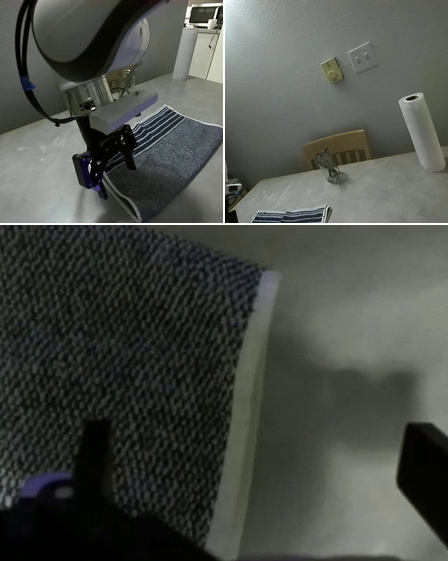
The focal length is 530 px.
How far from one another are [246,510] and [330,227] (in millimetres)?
119

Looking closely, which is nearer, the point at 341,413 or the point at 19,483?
the point at 19,483

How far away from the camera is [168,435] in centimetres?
19.6

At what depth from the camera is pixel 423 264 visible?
229mm

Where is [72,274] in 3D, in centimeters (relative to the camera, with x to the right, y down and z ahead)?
(-5.8, -4.6, 19.8)

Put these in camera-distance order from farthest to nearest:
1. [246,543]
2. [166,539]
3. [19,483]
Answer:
[246,543] → [19,483] → [166,539]

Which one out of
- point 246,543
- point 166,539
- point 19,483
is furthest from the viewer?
point 246,543

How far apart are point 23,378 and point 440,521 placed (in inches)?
5.58

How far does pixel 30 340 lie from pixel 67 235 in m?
0.04

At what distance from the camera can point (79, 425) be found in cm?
19.1

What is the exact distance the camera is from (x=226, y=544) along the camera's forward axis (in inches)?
7.90

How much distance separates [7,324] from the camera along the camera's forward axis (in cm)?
19.1

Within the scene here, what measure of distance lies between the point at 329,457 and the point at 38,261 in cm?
13.6

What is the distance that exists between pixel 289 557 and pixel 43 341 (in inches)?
4.91

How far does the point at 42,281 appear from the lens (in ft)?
0.64

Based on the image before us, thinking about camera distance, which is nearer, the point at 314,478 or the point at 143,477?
the point at 143,477

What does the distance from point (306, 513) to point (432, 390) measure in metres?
0.07

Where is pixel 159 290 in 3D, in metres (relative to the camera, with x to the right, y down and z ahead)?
(-0.025, -0.039, 0.199)

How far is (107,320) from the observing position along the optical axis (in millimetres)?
198

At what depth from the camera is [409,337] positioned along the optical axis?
22.5 cm

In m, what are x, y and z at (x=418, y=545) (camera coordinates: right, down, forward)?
(0.074, 0.059, 0.218)

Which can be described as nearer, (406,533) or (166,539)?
(166,539)

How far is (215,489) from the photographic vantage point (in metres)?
0.20
